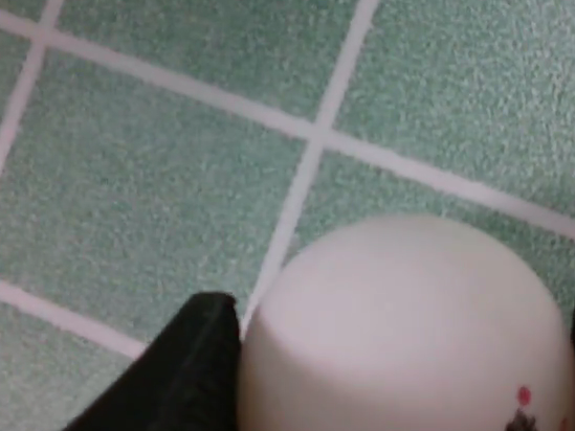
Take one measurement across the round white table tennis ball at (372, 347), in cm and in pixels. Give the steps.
Real size: about 3.5 cm
Edge pixels: (242, 347), (571, 347)
Size in pixels = 571 - 242 = 329 px
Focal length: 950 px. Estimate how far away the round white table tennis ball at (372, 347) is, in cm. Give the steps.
Distance = focal length * real size / size in pixels = 950 * 3.5 / 329 = 10.1 cm
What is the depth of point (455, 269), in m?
0.099
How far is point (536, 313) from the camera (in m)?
0.100
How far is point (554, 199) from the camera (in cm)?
13.0
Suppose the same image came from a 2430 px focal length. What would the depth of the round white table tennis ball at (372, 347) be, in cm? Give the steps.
Distance = focal length * real size / size in pixels = 2430 * 3.5 / 329 = 25.9 cm
